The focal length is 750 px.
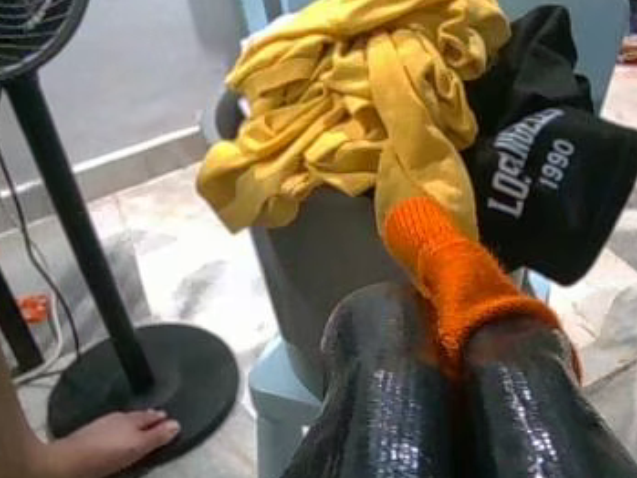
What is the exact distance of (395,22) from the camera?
0.551m

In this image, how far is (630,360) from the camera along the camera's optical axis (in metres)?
1.167

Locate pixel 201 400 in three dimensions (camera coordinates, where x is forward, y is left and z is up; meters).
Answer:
(1.175, 0.182, -0.254)

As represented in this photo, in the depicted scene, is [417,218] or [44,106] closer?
[417,218]

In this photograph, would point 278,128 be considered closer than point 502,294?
No

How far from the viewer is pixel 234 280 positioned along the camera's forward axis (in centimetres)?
147.8

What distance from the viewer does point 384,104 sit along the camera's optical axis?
51.0 cm

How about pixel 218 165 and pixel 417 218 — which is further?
pixel 218 165

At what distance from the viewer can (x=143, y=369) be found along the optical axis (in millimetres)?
1193

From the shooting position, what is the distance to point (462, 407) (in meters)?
0.071

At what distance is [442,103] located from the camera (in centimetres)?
51.8

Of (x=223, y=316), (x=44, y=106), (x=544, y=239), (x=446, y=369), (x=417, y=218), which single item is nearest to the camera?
(x=446, y=369)

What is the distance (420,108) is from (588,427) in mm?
450

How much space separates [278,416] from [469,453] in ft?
2.497

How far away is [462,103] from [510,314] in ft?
1.488

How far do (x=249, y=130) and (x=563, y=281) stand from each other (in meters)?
0.265

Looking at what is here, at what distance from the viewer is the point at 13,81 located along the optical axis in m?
0.892

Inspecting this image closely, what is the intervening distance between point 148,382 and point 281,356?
18.48 inches

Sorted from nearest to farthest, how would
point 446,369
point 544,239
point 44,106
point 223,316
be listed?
point 446,369
point 544,239
point 44,106
point 223,316

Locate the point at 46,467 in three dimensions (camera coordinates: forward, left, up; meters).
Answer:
(1.021, 0.365, -0.310)

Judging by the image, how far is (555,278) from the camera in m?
0.522

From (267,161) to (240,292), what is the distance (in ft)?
2.943

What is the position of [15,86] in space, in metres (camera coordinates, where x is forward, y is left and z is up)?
(0.900, 0.346, 0.174)
